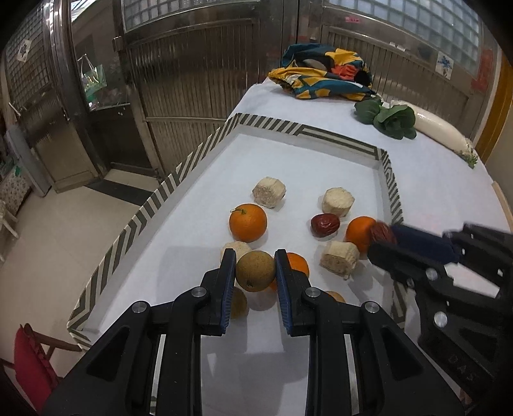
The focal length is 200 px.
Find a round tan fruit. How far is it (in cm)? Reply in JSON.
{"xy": [255, 270], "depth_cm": 10.5}
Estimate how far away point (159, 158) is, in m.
1.088
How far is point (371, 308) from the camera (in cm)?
6.3
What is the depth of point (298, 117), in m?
0.342
